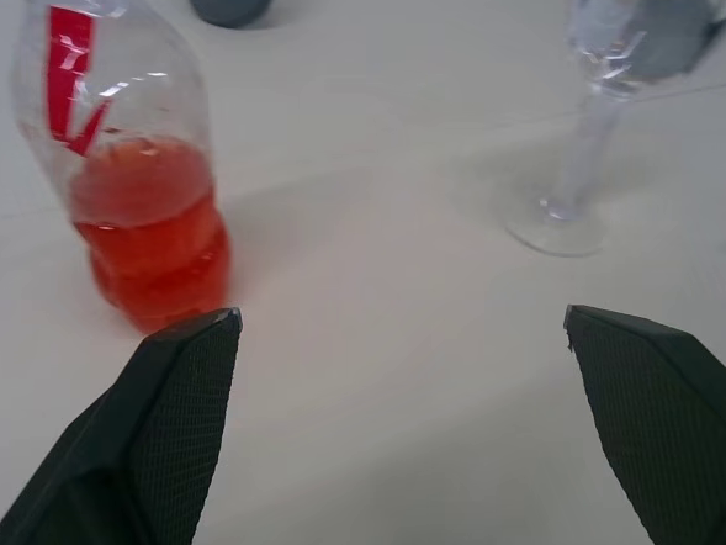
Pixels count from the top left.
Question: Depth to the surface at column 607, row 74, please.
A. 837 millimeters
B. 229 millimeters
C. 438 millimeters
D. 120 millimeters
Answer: B

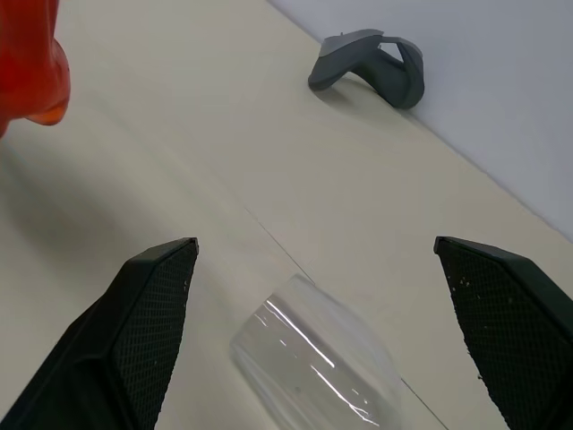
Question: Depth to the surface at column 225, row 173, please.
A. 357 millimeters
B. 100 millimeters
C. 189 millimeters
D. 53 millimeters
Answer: A

